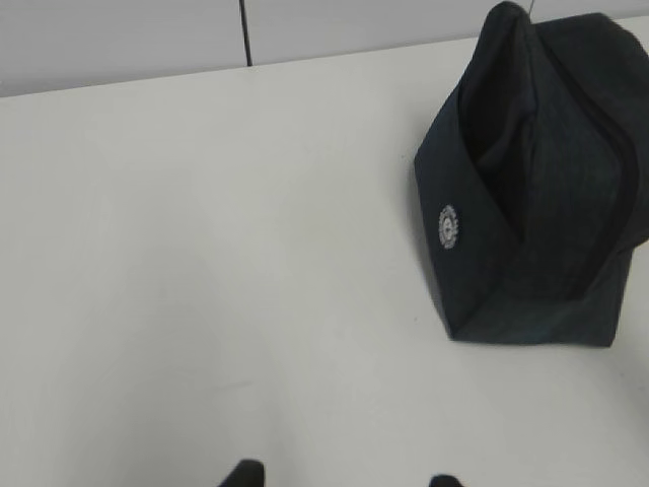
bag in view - Yep.
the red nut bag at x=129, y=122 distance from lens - Not in view.
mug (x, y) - Not found.
